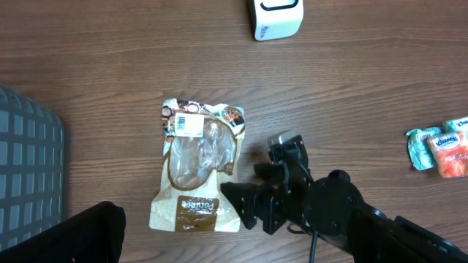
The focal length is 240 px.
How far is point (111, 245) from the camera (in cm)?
9.1
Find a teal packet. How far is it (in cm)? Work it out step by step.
Pixel: (421, 157)
Edge pixels: (423, 130), (427, 168)
Size in pixels = √((427 - 423)² + (168 - 130)²) = 38 px
Actual size ≈ 7.3 cm
Depth = focal length · actual size / size in pixels = 240 · 7.3 / 38 = 46.1 cm
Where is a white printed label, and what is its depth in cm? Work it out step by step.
Pixel: (189, 121)
Edge pixels: (175, 124), (202, 126)
Size in pixels = √((202 - 175)² + (126 - 124)²) = 27 px
Actual size ≈ 4.8 cm
Depth = focal length · actual size / size in pixels = 240 · 4.8 / 27 = 42.7 cm
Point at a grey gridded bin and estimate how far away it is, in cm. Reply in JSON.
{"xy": [34, 142], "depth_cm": 31.6}
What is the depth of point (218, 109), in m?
0.440
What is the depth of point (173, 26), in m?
0.467
